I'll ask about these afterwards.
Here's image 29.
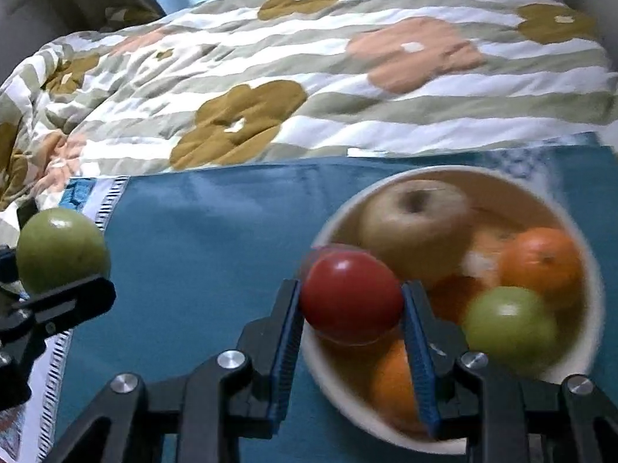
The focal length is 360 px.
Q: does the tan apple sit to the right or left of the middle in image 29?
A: Right
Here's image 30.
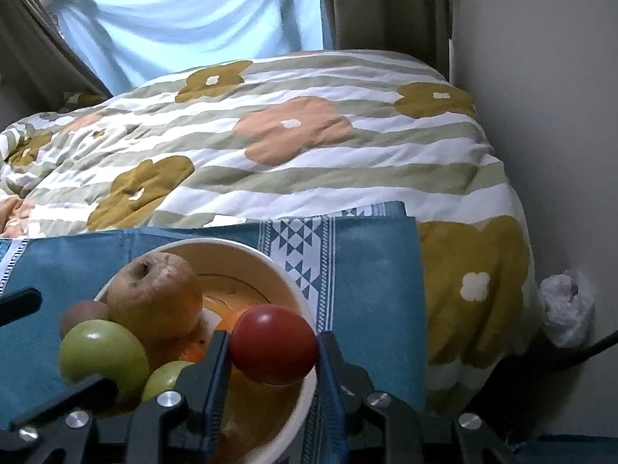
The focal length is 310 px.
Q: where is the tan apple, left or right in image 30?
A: Left
